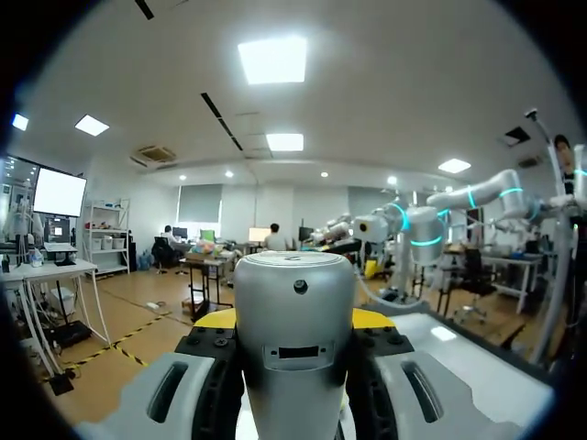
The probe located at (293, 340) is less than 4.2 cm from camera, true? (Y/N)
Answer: N
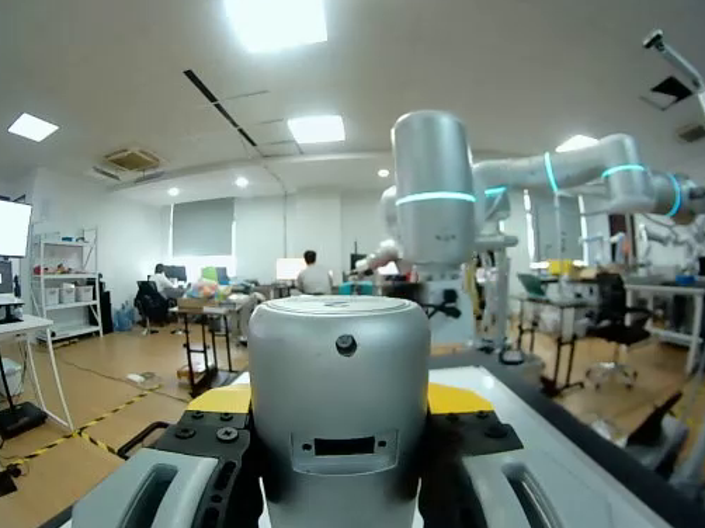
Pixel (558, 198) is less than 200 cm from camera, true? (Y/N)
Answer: N
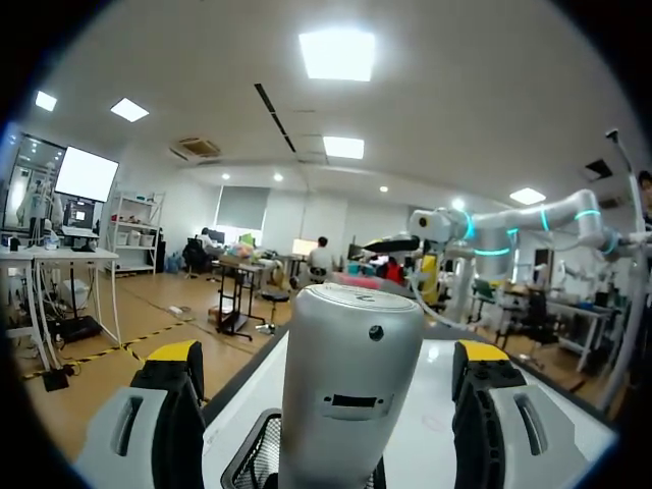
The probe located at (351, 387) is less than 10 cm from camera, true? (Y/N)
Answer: Y
